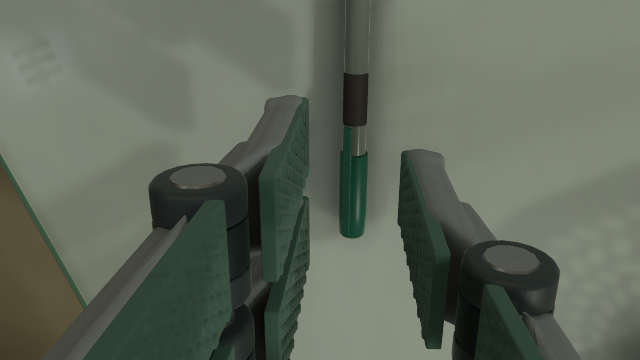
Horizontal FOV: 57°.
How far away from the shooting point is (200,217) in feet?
0.347

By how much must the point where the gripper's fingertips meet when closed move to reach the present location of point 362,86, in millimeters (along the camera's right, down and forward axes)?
(6, -46, 45)

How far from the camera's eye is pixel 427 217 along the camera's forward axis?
14.5 cm

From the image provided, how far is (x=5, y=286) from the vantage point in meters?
0.781

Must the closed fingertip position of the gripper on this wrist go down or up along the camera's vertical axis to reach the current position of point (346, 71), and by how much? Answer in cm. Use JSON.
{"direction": "up", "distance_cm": 5.1}

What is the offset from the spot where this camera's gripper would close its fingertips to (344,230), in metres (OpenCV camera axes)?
(0.000, 0.010, 0.064)

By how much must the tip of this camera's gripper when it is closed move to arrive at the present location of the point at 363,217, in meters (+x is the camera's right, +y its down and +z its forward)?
(0.008, 0.005, 0.065)

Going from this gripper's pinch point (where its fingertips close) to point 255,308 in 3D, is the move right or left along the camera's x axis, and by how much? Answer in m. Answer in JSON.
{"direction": "left", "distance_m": 0.026}

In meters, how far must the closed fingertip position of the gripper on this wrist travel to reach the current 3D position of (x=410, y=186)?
0.019

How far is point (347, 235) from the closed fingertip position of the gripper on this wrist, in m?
0.068

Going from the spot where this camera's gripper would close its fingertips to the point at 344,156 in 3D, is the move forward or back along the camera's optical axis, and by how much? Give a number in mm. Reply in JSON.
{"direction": "forward", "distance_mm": 53}

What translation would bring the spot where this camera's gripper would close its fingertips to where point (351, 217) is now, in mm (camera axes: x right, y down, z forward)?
(3, 4, 63)

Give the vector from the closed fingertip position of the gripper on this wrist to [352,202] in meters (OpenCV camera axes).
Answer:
(0.003, -0.002, 0.061)

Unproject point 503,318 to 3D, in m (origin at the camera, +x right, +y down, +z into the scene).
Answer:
(0.033, 0.025, 0.106)

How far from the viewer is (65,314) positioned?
0.793 meters

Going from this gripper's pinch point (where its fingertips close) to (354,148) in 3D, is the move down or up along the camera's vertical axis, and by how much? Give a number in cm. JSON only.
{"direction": "up", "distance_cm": 2.3}

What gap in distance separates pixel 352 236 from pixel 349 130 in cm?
4.6

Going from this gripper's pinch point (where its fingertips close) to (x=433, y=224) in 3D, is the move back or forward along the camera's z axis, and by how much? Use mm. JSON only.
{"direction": "back", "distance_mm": 34}

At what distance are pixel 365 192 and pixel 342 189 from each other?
0.033 feet
